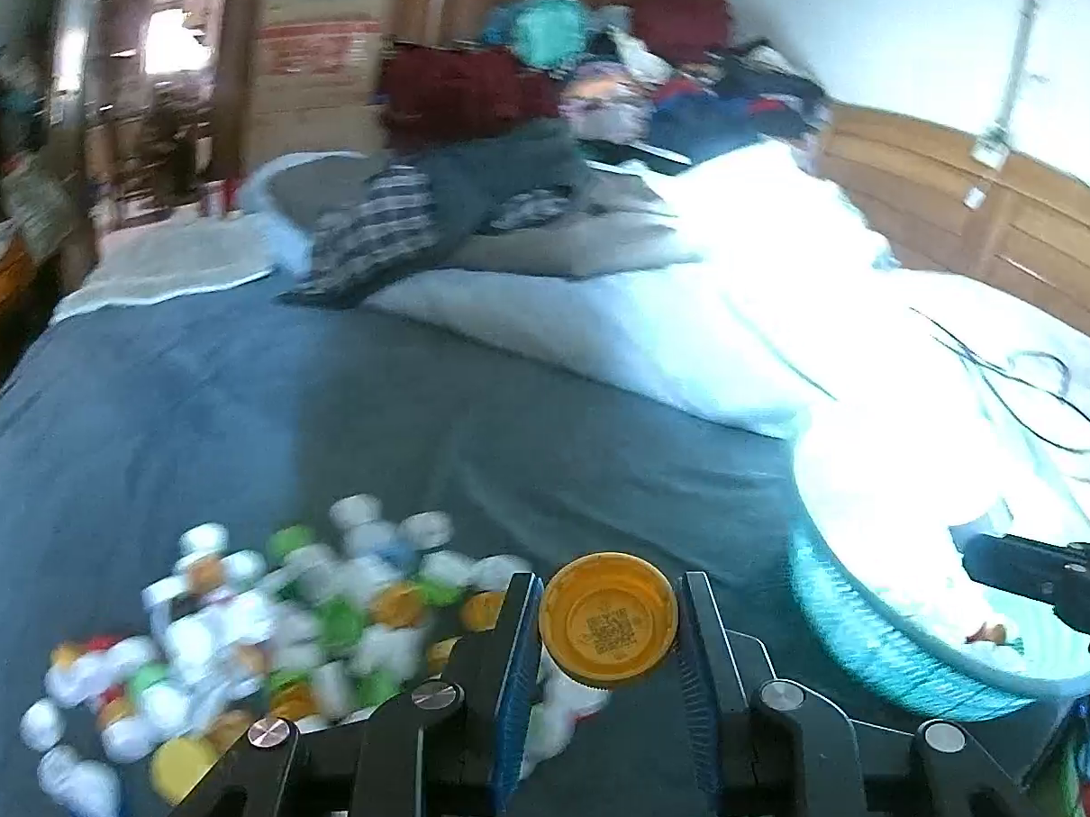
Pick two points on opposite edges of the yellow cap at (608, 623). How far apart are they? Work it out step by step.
Actual size ≈ 3.0 cm
Endpoints: (608, 551), (608, 688)
Apparent size = 688 - 551 = 137 px
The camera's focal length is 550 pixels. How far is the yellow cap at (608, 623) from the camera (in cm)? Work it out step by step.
Distance from the camera = focal length × actual size / apparent size = 550 × 3.0 / 137 = 12.0 cm
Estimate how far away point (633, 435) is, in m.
0.583
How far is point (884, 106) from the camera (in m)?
1.287
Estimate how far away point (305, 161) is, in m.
0.782
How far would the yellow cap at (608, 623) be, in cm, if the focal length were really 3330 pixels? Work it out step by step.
Distance from the camera = focal length × actual size / apparent size = 3330 × 3.0 / 137 = 72.9 cm
